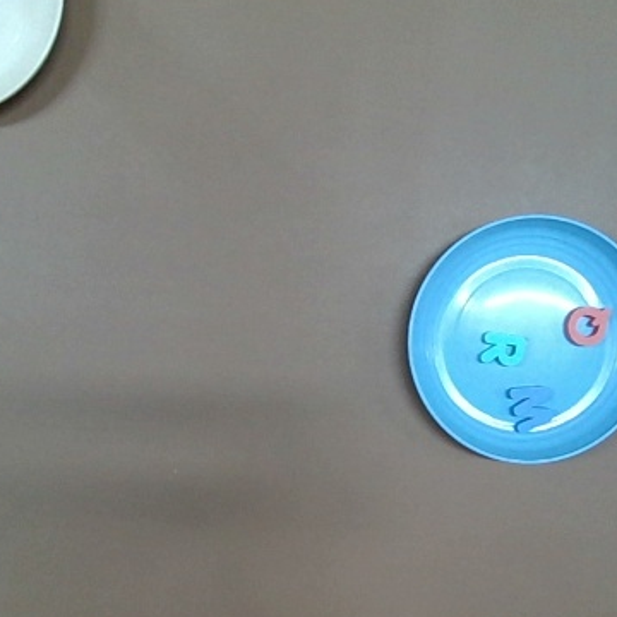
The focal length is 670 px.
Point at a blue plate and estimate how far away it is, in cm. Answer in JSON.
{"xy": [533, 323], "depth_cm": 54.2}
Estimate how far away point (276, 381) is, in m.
0.56
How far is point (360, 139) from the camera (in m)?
0.54
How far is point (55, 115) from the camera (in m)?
0.54
